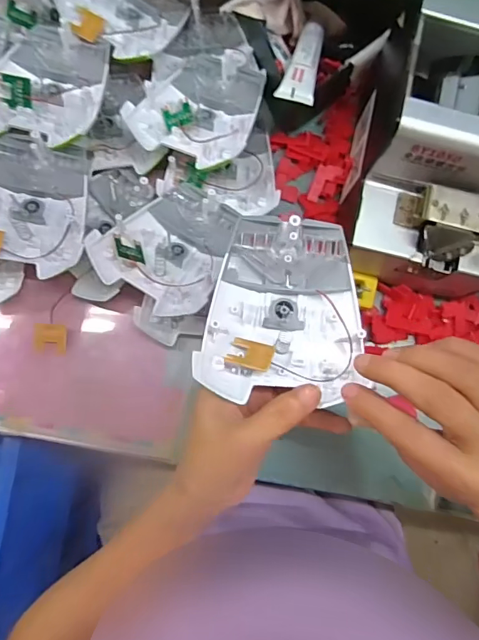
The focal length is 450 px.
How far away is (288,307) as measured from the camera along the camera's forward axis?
276 mm

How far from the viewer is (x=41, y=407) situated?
0.385 metres

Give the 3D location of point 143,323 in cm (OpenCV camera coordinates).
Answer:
(-7.7, 0.3, 37.3)

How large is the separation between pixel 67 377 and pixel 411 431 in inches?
11.35

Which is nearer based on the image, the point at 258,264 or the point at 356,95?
the point at 258,264

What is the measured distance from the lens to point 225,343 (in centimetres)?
26.8

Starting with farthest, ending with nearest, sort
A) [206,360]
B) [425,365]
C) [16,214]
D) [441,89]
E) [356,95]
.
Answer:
1. [356,95]
2. [16,214]
3. [441,89]
4. [206,360]
5. [425,365]

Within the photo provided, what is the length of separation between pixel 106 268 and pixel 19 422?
0.489ft

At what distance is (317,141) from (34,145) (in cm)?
22.8

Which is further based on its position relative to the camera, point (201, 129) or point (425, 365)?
point (201, 129)

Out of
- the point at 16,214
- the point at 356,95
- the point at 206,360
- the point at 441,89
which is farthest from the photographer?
the point at 356,95

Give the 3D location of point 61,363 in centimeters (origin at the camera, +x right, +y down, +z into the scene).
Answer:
(-14.8, 3.6, 38.9)

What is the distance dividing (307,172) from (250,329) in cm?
20.2

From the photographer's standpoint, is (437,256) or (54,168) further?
(54,168)

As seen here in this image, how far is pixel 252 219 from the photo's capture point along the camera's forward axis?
10.77 inches

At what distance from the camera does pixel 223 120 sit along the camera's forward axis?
14.82 inches

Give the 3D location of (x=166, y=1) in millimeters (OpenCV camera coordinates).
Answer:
(-65, -289, 414)

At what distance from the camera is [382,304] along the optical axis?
1.315ft

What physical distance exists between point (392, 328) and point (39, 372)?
0.986ft

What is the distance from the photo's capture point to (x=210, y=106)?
38.4cm

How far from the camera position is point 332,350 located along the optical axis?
274 millimetres

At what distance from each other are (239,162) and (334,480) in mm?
293

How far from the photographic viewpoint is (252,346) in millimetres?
264
